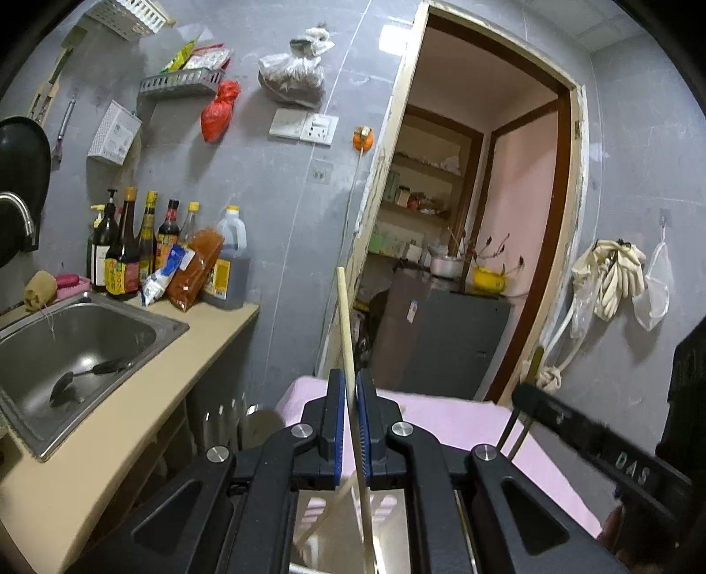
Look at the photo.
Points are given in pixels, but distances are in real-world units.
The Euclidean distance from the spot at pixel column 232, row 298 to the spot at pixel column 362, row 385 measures 23.9 inches.
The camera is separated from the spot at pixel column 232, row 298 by 25.0 inches.
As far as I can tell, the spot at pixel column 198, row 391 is 30.8 inches from the camera.
